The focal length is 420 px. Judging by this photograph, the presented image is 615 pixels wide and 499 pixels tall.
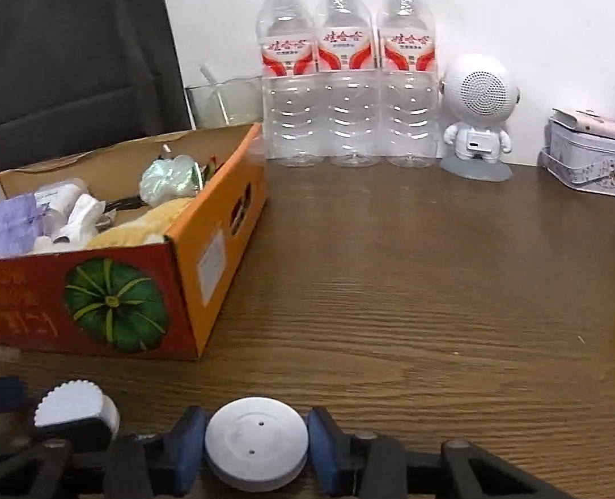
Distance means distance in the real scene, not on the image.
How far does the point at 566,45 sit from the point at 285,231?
411 millimetres

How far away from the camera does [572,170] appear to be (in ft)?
1.266

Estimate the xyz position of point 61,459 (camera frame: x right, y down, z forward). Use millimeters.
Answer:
(-50, 42, 67)

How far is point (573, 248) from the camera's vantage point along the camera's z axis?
0.287m

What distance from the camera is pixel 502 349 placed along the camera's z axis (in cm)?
19.8

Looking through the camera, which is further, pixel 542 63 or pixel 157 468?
pixel 542 63

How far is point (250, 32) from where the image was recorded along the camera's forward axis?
1.475 ft

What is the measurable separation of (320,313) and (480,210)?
0.198 meters

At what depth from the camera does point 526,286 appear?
0.245 m

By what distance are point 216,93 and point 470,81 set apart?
285 mm

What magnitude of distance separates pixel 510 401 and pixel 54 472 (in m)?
0.179

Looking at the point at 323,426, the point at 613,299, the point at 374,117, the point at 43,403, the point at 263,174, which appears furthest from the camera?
the point at 374,117

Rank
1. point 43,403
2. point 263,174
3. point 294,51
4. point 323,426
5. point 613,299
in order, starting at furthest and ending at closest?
point 294,51
point 263,174
point 613,299
point 43,403
point 323,426

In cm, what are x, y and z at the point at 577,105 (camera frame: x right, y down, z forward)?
(33.4, -19.0, 42.1)

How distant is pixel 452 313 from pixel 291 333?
0.298ft

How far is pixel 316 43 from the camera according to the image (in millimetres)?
405

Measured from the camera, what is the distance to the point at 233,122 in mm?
478

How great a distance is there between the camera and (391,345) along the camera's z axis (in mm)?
207

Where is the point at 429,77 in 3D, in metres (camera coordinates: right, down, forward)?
(0.128, -0.179, 0.399)

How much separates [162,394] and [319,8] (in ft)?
1.331

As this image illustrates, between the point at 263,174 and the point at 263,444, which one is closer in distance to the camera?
the point at 263,444

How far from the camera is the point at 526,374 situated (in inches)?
7.12
